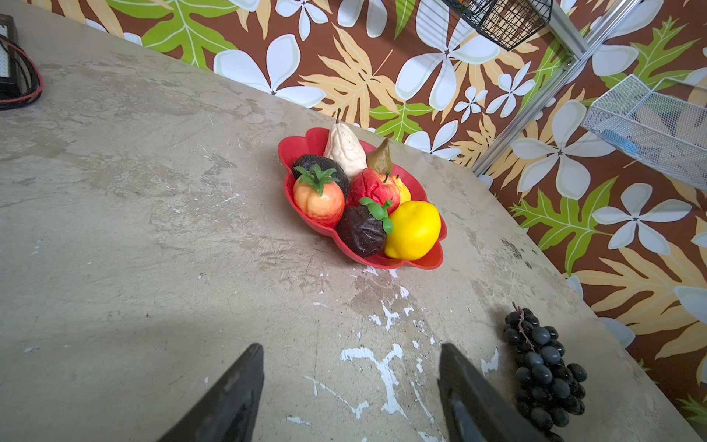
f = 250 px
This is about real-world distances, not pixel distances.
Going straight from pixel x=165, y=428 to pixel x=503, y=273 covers 51.4 cm.
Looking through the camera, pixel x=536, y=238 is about 73.3 cm away.
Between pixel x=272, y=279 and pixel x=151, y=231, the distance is 11.1 cm.
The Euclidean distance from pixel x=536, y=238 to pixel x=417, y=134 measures 45.5 cm.
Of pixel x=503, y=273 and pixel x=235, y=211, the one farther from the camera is pixel x=503, y=273.
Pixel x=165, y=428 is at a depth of 14.7 cm.
